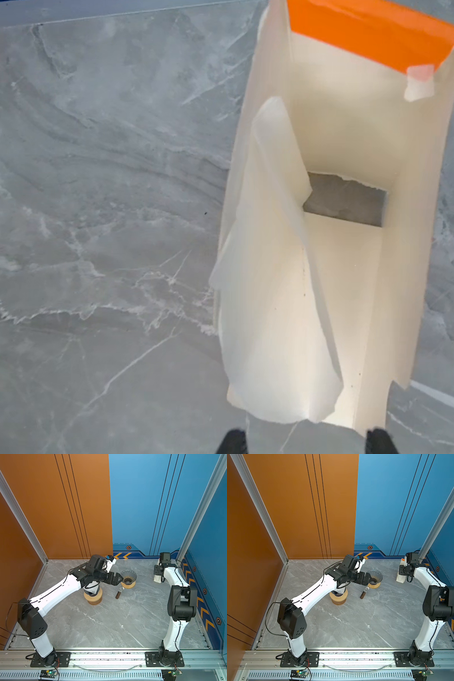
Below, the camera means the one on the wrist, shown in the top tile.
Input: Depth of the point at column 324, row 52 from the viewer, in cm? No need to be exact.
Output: About 12cm.
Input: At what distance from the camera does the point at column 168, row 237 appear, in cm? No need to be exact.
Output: About 23cm.
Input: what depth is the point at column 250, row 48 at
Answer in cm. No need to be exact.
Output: About 25cm.
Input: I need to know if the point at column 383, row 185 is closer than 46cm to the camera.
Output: Yes.
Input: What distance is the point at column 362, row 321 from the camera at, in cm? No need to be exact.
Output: About 20cm.
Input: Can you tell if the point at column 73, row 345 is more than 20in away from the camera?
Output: No.
